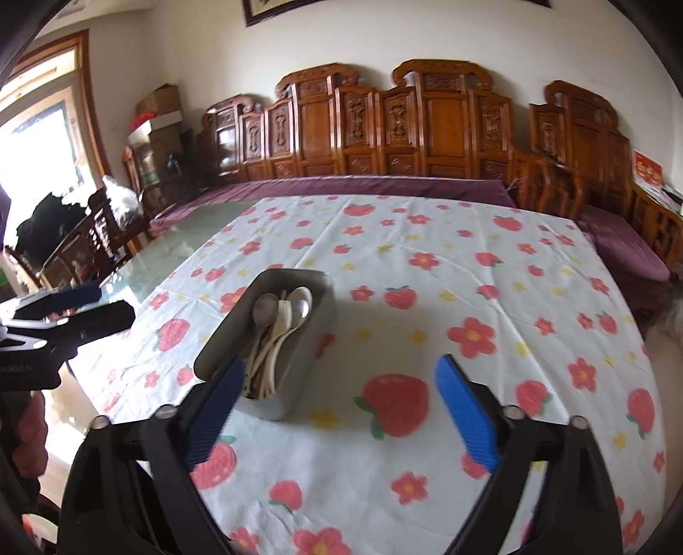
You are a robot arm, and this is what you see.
Prompt: Estimate how far from the lens pixel (327, 451) is. Tell me briefly.
Response: Roughly 22.9 cm.

Prompt: quick check: pixel (415, 425) or pixel (416, 146) closer to cam? Answer in a sentence.
Response: It looks like pixel (415, 425) is nearer.

Prompt: the depth at pixel (305, 132)? Tell me briefly.
Response: 131.8 cm.

Prompt: Find the depth of pixel (386, 73). Tell me briefly.
Response: Around 102.7 cm.

Prompt: What is the direct line distance between pixel (376, 509) and pixel (416, 146)? Tell me briefly.
Response: Just about 137.1 cm.

Prompt: i need the depth for pixel (376, 509)
Answer in a sentence.
Response: That's 17.6 cm.

Prompt: How far apart are pixel (327, 451) and pixel (305, 132) in real space, point to point? Tell me briefly.
Response: Estimated: 153.2 cm.

